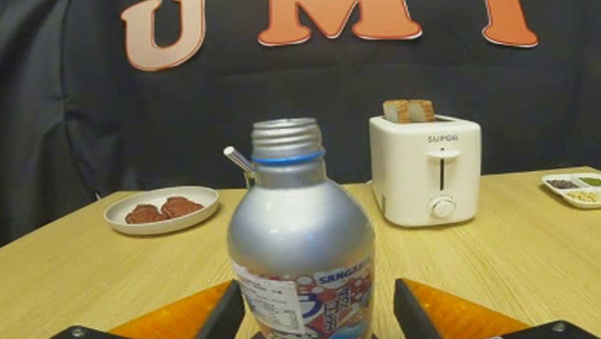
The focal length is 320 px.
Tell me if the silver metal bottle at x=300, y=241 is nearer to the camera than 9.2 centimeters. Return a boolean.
False
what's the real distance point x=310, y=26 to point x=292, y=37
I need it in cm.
About 5.6 centimeters.
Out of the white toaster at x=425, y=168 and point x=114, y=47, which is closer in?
The white toaster at x=425, y=168.
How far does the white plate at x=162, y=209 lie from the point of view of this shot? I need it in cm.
About 54.2 centimeters.
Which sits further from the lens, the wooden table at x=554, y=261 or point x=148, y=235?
Point x=148, y=235.
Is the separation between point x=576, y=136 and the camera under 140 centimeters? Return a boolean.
True
